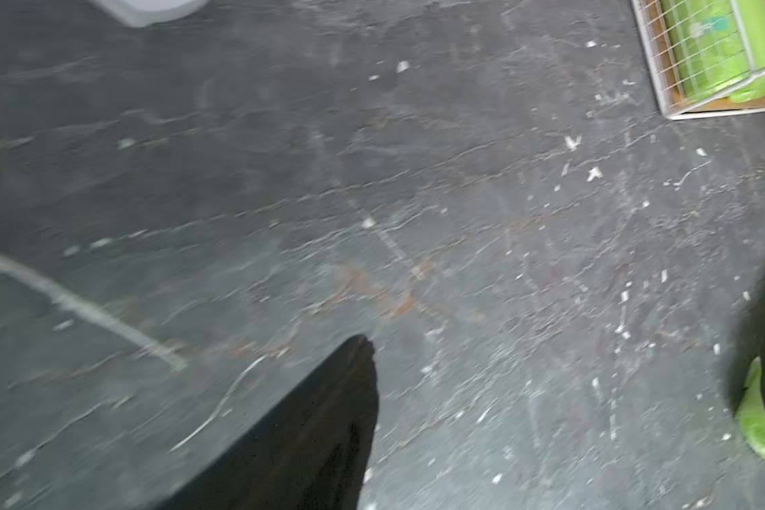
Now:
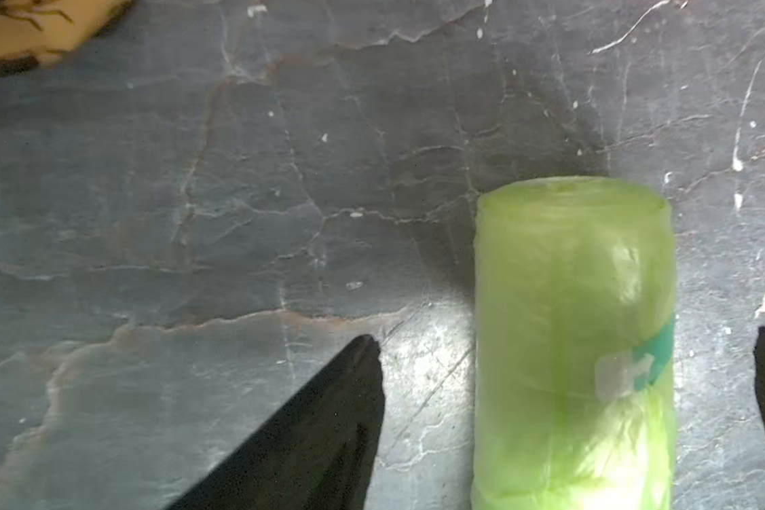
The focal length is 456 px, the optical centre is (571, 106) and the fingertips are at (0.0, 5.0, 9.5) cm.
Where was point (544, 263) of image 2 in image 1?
out of view
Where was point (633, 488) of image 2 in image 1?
out of view
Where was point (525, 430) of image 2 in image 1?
out of view
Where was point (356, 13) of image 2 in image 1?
out of view
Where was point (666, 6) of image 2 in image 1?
[262, 362]
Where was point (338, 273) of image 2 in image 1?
out of view
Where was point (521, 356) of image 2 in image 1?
out of view
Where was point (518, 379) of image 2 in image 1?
out of view
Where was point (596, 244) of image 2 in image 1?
out of view
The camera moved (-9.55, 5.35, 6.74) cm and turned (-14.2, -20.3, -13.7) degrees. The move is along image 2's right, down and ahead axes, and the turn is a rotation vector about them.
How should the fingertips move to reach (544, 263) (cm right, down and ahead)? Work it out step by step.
In image 1: out of view, so can't triangulate
Depth by eye ≈ 10.0 cm
Right of the camera ≈ -0.6 cm
Down from the camera ≈ 3.2 cm
Offset = (right, down, depth) - fingertips = (-0.6, 3.2, 10.0) - (0.0, 5.0, 9.5) = (-0.6, -1.8, 0.5) cm
Is that point where the fingertips would close? maybe
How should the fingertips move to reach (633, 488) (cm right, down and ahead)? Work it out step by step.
In image 1: out of view, so can't triangulate
Depth by eye ≈ 9.9 cm
Right of the camera ≈ 1.3 cm
Down from the camera ≈ 7.8 cm
Offset = (right, down, depth) - fingertips = (1.3, 7.8, 9.9) - (0.0, 5.0, 9.5) = (1.3, 2.8, 0.4) cm
Is that point where the fingertips would close? no
